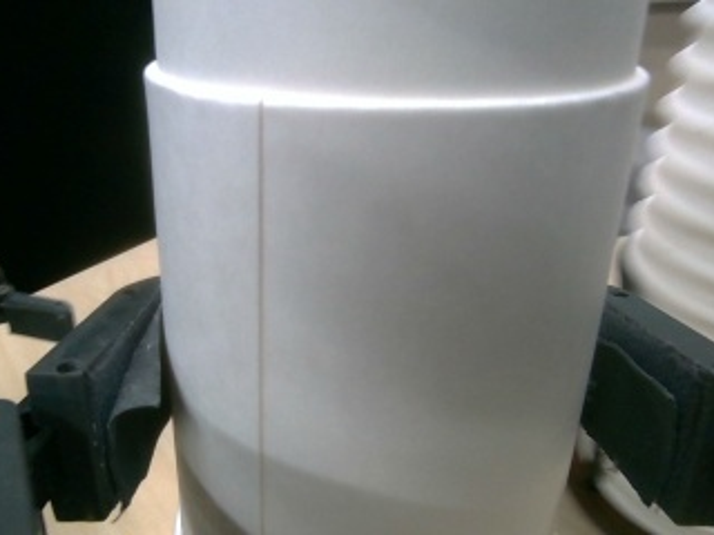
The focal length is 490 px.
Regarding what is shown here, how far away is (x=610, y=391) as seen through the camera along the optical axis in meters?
0.08

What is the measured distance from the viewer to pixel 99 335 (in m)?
0.07

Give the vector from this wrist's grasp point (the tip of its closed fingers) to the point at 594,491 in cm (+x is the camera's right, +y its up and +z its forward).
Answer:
(12.0, -10.6, 14.2)

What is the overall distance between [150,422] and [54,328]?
0.754 feet

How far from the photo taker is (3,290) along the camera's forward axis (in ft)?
0.81

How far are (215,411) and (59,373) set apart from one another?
0.02 m

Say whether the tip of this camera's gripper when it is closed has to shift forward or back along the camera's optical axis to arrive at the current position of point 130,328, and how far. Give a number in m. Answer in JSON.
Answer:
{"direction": "back", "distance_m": 0.039}

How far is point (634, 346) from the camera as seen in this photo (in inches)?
3.16

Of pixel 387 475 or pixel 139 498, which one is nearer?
pixel 387 475

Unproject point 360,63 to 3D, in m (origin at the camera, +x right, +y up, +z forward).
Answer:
(0.000, 0.019, 0.046)

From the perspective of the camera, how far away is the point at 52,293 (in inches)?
18.77

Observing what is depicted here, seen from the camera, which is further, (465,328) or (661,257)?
(661,257)

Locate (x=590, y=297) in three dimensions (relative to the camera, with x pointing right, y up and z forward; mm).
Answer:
(30, -4, 64)

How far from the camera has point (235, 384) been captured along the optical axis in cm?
6.1

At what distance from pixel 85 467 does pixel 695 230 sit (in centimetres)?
19.4

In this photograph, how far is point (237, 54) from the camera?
48 mm

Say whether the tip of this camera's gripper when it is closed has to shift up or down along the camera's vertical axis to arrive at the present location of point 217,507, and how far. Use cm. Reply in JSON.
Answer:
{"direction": "down", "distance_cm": 2.7}

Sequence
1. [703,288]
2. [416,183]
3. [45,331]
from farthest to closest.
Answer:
[45,331] > [703,288] > [416,183]

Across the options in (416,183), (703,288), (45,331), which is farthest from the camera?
(45,331)

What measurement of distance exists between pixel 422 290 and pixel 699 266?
16.5 cm

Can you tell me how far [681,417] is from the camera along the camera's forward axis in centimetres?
7.2

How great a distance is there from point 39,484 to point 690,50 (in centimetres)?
21.3

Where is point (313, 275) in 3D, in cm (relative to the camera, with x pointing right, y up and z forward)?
(-0.5, -0.1, 5.2)

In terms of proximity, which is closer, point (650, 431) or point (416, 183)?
point (416, 183)

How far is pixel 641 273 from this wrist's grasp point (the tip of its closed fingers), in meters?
0.14

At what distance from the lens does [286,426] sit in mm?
60
